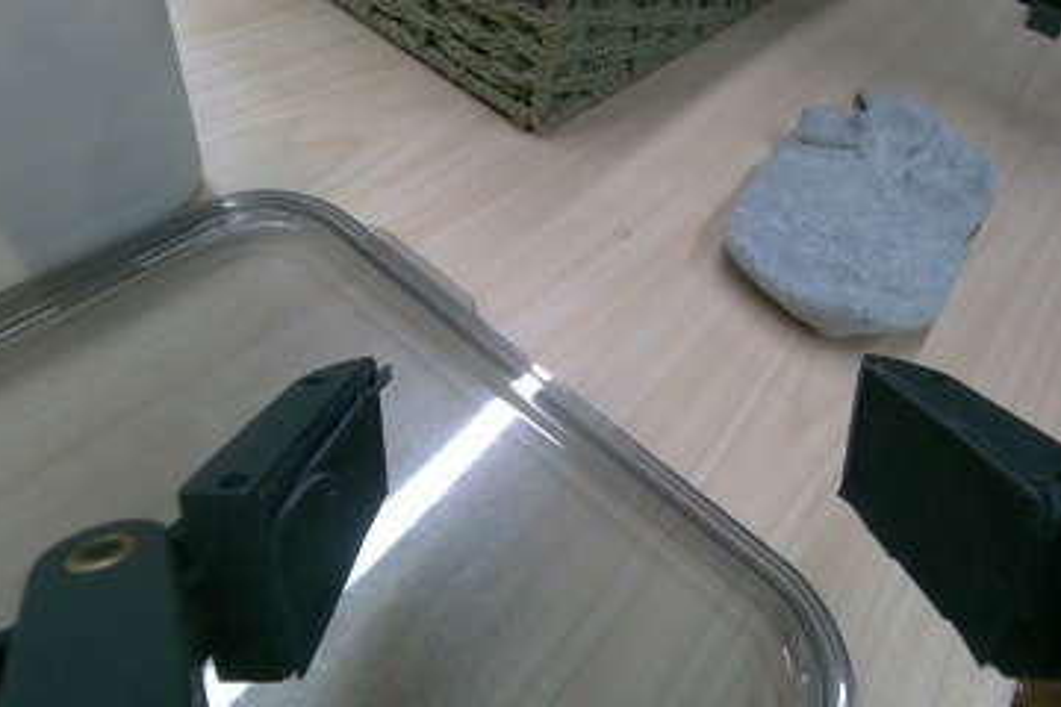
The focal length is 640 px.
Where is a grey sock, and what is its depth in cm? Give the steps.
Location: (859, 213)
Edge pixels: (780, 150), (950, 281)
Apparent size = sqrt((950 - 780)^2 + (281 - 150)^2) = 215 px
Actual size ≈ 7.9 cm
Distance from the camera = focal length * actual size / apparent size = 640 * 7.9 / 215 = 23.5 cm
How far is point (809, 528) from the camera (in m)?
0.16
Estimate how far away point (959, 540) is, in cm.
7.5
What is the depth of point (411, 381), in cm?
16.4
